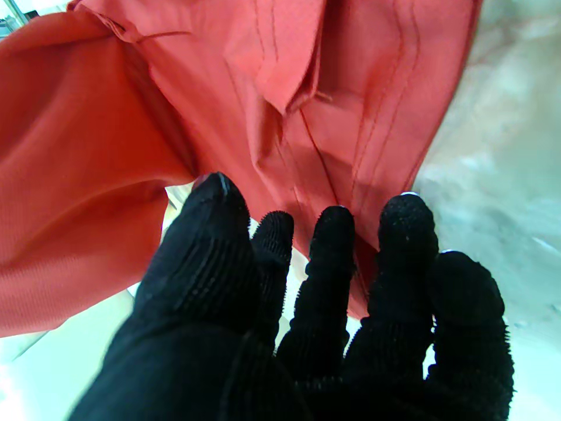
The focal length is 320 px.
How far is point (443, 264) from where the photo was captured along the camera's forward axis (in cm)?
10.1

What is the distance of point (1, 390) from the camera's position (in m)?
0.497

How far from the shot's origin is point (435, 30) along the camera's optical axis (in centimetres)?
8.8

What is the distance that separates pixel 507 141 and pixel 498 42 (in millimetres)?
27

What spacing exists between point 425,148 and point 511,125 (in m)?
0.027

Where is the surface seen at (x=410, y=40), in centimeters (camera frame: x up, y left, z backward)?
(5.0, -3.8, -9.4)

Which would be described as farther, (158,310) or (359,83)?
(359,83)

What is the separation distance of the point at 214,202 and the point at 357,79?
70 mm

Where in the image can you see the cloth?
(47, 175)

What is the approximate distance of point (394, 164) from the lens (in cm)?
12.2

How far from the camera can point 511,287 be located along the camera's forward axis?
11.9cm

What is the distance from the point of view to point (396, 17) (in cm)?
9.3

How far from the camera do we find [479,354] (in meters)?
0.093

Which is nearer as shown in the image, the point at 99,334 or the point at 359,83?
the point at 359,83

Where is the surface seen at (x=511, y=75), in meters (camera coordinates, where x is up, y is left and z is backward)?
(0.035, -0.060, -0.083)

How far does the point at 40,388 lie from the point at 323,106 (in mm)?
627

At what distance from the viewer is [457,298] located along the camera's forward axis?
3.76 inches

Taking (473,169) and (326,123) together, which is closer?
(473,169)
